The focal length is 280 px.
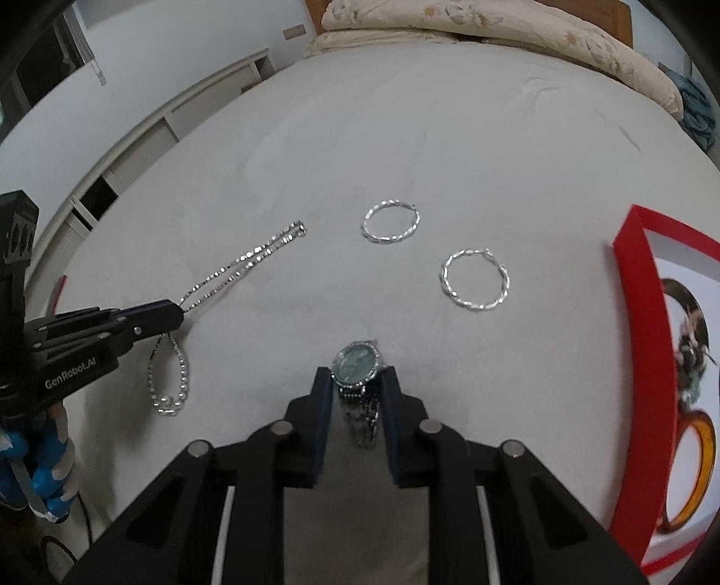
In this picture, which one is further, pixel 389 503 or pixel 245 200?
pixel 245 200

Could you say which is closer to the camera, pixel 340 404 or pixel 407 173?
pixel 340 404

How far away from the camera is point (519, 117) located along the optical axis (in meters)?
0.238

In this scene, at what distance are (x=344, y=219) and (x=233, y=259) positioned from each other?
0.094m

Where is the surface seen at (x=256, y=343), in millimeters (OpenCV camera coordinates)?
(-60, 25, 158)

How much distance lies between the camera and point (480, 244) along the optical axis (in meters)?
0.157

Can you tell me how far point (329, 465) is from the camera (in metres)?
0.113

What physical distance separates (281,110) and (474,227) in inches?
17.72

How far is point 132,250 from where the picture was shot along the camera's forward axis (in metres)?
0.285

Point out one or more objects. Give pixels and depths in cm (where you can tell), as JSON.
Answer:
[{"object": "red box", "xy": [639, 315]}, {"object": "watch", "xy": [356, 365], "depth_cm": 11.7}]

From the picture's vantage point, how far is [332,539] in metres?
0.093

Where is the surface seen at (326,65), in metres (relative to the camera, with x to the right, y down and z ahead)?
(-0.097, -0.776, 0.652)

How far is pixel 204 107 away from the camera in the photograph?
3.689 ft

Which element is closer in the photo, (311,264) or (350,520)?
(350,520)

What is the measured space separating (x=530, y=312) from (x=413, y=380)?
7.4 cm

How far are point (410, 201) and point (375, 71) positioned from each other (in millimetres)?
508

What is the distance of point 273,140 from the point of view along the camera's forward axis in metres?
0.321

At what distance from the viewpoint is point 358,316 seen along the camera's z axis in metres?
0.152
